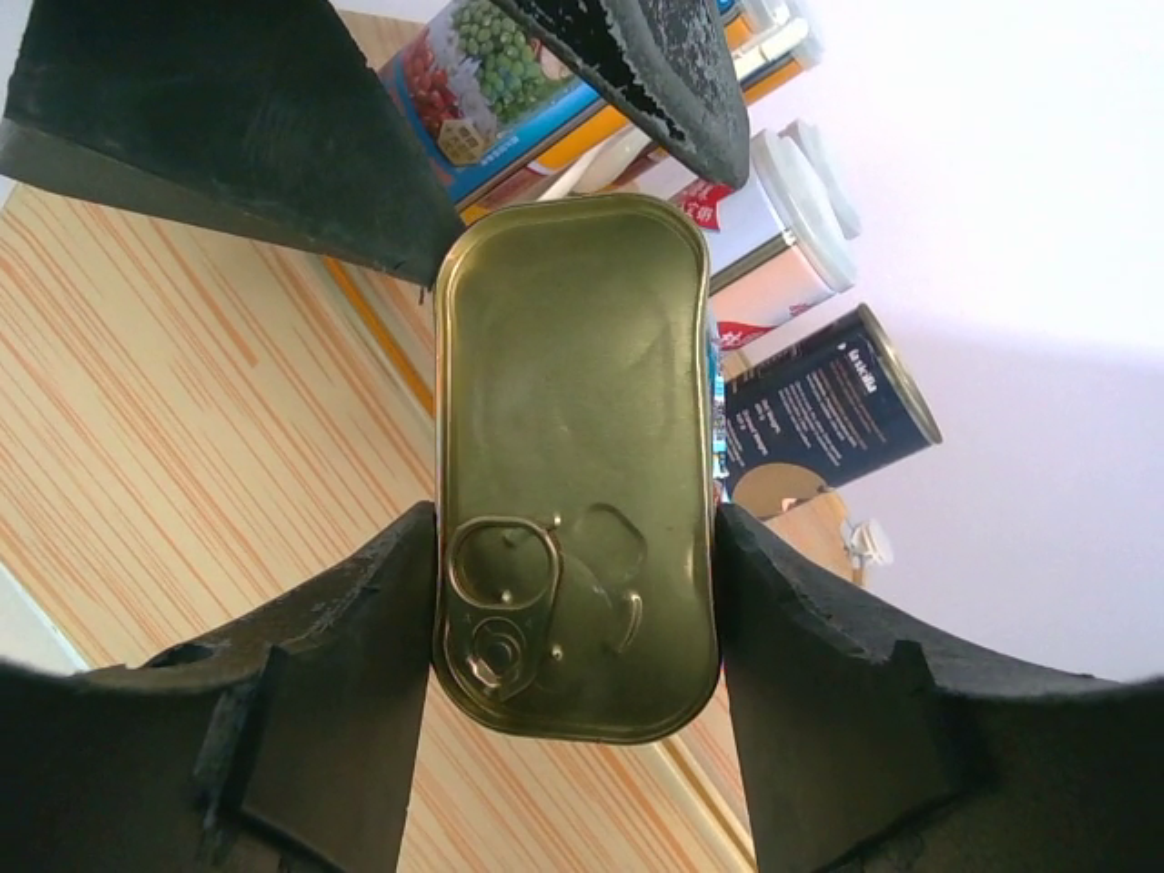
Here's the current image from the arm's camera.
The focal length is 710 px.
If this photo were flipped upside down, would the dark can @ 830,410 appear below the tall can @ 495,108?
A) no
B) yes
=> A
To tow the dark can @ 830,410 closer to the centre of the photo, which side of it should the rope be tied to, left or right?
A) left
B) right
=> A
